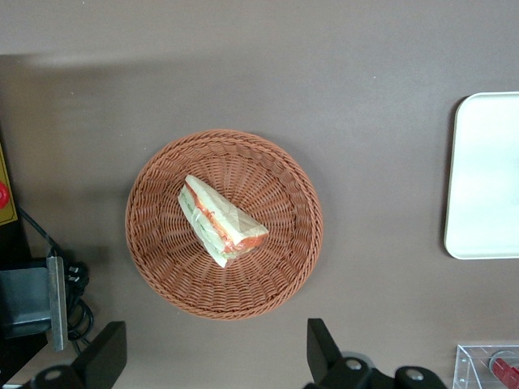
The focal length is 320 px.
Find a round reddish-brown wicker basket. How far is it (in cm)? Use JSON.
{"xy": [162, 267], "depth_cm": 50.2}
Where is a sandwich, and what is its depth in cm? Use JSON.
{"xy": [220, 220], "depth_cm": 41.2}
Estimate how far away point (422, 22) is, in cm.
45.8
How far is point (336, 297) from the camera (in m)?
0.544
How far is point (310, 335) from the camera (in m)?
0.138
